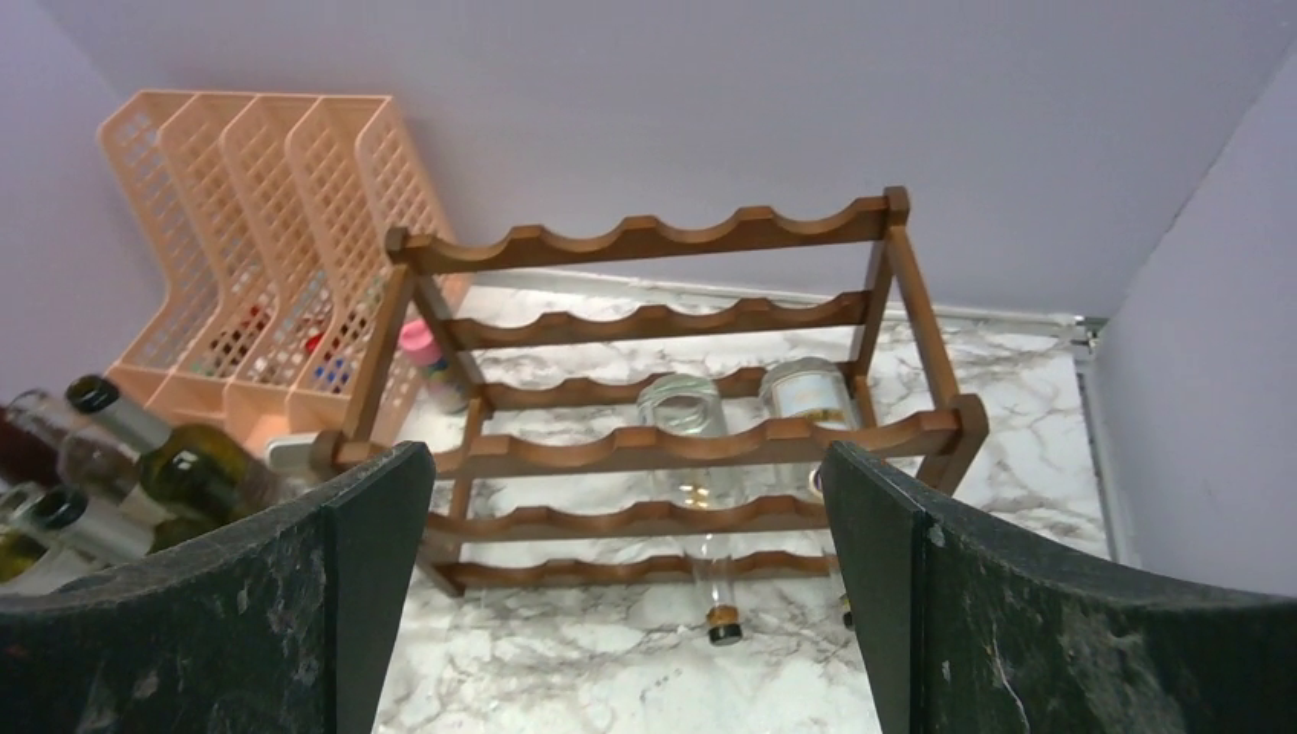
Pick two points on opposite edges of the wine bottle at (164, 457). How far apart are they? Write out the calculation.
Real size ≈ 6.0 cm
Opposite edges: (144, 489), (188, 423)
Size in the image = √((188 − 144)² + (489 − 423)²) = 79 px
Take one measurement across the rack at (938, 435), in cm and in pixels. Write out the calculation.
Real size ≈ 32.3 cm
Opposite edges: (633, 218), (663, 580)
Size in the image = √((663 − 633)² + (580 − 218)²) = 363 px
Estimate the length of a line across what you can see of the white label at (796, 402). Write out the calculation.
Real size ≈ 6.2 cm
Opposite edges: (773, 402), (838, 402)
Size in the image = 838 − 773 = 65 px
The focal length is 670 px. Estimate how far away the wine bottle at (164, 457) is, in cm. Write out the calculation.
Distance from the camera = focal length × real size ÷ size in the image = 670 × 6.0 ÷ 79 = 50.9 cm
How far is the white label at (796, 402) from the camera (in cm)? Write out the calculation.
Distance from the camera = focal length × real size ÷ size in the image = 670 × 6.2 ÷ 65 = 63.9 cm
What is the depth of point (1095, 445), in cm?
67.3
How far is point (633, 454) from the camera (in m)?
0.429
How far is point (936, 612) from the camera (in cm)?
9.1
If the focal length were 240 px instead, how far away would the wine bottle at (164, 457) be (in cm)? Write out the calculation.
Distance from the camera = focal length × real size ÷ size in the image = 240 × 6.0 ÷ 79 = 18.2 cm
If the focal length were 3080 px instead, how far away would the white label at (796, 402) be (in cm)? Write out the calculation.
Distance from the camera = focal length × real size ÷ size in the image = 3080 × 6.2 ÷ 65 = 293.8 cm
